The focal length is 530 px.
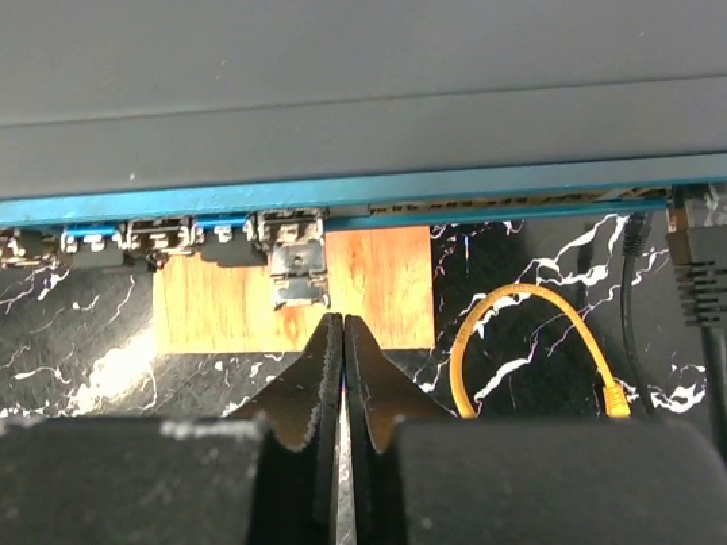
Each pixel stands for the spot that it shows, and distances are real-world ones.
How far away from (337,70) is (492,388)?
0.337 m

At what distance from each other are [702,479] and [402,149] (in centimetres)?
8.3

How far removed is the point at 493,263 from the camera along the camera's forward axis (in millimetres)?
411

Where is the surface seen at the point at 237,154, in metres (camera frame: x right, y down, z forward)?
(-0.026, -0.024, 0.106)

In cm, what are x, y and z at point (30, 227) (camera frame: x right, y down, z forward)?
(-7.2, -1.0, 11.1)

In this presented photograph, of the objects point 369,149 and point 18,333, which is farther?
point 18,333

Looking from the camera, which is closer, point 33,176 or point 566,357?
point 33,176

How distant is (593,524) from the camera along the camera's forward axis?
31mm

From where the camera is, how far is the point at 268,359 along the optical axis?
421 millimetres

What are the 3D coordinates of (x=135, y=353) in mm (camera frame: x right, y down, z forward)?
(-188, 67, 432)

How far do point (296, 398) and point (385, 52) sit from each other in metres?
0.071

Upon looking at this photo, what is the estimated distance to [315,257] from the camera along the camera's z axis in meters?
0.120

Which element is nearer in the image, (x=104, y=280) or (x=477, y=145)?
(x=477, y=145)

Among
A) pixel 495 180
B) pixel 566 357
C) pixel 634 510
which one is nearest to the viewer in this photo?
pixel 634 510

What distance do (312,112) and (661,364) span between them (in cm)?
37.9

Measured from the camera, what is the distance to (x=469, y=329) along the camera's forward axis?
27.4cm

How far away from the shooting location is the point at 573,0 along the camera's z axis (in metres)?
0.109

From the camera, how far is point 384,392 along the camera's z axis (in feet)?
0.297

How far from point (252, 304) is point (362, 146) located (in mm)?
323

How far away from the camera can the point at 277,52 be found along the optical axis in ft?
0.356

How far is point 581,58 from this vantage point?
10.8 centimetres

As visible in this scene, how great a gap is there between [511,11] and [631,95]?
0.098 feet

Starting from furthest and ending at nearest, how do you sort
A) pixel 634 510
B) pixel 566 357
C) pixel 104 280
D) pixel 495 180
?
pixel 104 280 > pixel 566 357 > pixel 495 180 > pixel 634 510
